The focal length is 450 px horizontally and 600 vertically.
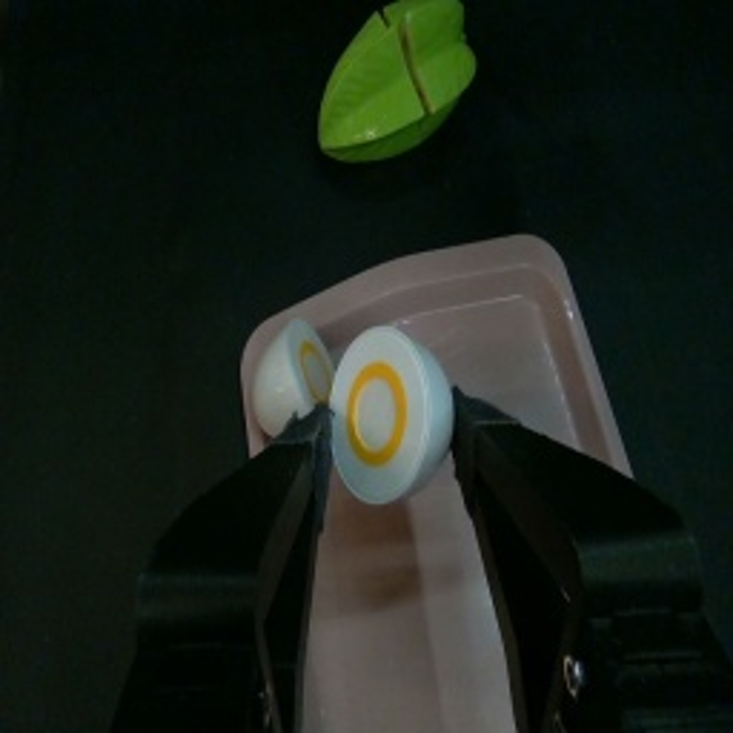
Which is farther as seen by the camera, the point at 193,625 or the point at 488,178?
the point at 488,178

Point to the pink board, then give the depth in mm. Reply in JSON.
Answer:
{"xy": [545, 316], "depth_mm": 200}

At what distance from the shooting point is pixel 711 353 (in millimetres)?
196

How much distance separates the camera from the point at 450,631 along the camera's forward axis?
0.172 metres

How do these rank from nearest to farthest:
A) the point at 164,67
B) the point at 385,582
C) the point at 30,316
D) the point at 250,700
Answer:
the point at 250,700 → the point at 385,582 → the point at 30,316 → the point at 164,67

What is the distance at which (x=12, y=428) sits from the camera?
0.656ft

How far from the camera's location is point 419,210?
0.220 metres

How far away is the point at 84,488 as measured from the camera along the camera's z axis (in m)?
0.193

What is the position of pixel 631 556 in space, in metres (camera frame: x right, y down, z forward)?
(0.042, 0.023, 0.071)

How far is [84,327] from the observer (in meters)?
0.212

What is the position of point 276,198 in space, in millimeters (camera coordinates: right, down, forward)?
(-47, -62, 226)

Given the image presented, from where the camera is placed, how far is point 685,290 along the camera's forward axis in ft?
0.671

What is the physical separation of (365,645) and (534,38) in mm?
245

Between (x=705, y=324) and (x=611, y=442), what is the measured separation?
0.068 m

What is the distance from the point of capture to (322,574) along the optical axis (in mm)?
179

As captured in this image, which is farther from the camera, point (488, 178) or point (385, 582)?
point (488, 178)

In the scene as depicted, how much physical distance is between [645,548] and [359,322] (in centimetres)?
14.7

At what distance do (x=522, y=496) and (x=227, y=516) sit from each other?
58 mm
